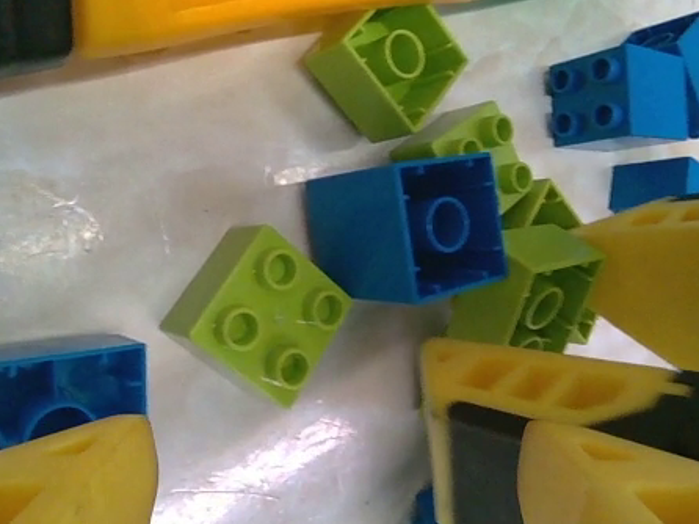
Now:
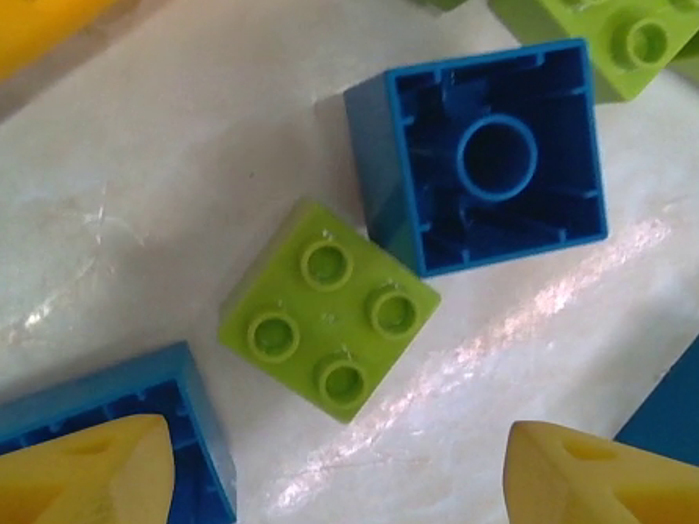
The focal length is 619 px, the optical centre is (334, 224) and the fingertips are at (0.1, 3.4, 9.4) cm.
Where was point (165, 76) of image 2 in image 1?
[165, 111]
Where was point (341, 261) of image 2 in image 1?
[290, 267]
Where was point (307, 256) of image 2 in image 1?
[269, 261]
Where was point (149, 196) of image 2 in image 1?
[121, 201]
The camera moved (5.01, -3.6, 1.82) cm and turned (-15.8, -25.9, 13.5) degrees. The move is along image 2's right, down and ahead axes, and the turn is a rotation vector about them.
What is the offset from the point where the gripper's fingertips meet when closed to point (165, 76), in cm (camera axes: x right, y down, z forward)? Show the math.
Match in image 1: (165, 111)
Lens distortion: small
Corrected for the turn = (165, 111) rotated by (15.8, 25.9, -13.5) degrees = (403, -62)
Shift in x = 403 - 165 = 238 px
Pixels from centre = 403 - 334 = 69 px
Depth = (focal length * move right - pixels from centre * move ahead) / shift = (619 * 5.01 - 69 * 1.82) / 238 = (3101.19 - 125.58) / 238 = 2975.61 / 238 = 12.5 cm
Right of the camera = (x - centre x) * depth / focal length = (165 - 334) * 12.5 / 619 = -3.4 cm
Down from the camera = (y - centre y) * depth / focal length = (76 - 224) * 12.5 / 619 = -3.0 cm
From the fingertips = (right, down, depth) - fingertips = (-3.4, -3.0, 12.5) - (0.1, 3.4, 9.4) = (-3.5, -6.4, 3.1) cm
Would the fingertips close on that exact spot? no
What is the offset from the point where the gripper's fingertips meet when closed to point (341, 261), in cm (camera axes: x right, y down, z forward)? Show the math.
Match in image 1: (290, 267)
Lens distortion: small
Corrected for the turn = (290, 267) rotated by (15.8, 25.9, -13.5) degrees = (574, 64)
Shift in x = 574 - 341 = 233 px
Pixels from centre = 574 - 334 = 240 px
Depth = (focal length * move right - pixels from centre * move ahead) / shift = (619 * 5.01 - 240 * 1.82) / 233 = (3101.19 - 436.8) / 233 = 2664.39 / 233 = 11.4 cm
Right of the camera = (x - centre x) * depth / focal length = (341 - 334) * 11.4 / 619 = 0.1 cm
Down from the camera = (y - centre y) * depth / focal length = (261 - 224) * 11.4 / 619 = 0.7 cm
From the fingertips = (right, down, depth) - fingertips = (0.1, 0.7, 11.4) - (0.1, 3.4, 9.4) = (0.0, -2.7, 2.0) cm
Would the fingertips close on that exact spot? no
